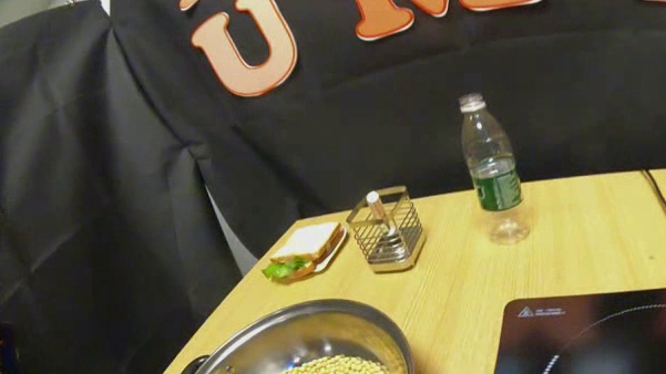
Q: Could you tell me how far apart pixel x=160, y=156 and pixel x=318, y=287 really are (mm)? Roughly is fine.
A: 561
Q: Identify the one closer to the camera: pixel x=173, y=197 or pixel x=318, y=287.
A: pixel x=318, y=287
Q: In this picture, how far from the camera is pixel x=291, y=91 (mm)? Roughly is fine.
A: 714
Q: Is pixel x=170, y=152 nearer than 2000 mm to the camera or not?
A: yes
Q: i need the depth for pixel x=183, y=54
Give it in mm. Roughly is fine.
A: 716
